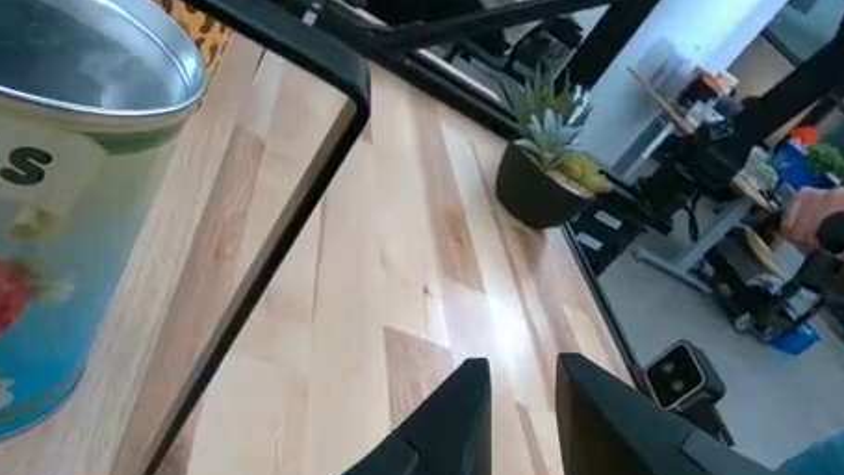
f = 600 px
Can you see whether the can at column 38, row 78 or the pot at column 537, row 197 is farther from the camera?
the pot
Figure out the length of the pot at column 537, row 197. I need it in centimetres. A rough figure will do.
9cm
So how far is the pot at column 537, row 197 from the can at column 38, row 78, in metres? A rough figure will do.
0.50m
